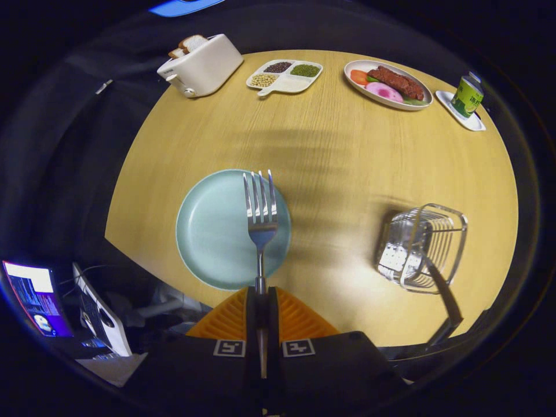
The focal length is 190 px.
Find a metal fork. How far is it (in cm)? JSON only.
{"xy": [268, 226], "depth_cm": 15.9}
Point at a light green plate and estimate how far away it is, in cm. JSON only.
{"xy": [216, 248], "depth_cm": 31.2}
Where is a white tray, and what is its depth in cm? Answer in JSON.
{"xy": [291, 83], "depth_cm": 30.6}
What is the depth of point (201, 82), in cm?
33.0
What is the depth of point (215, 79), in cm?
34.4
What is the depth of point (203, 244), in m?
0.32
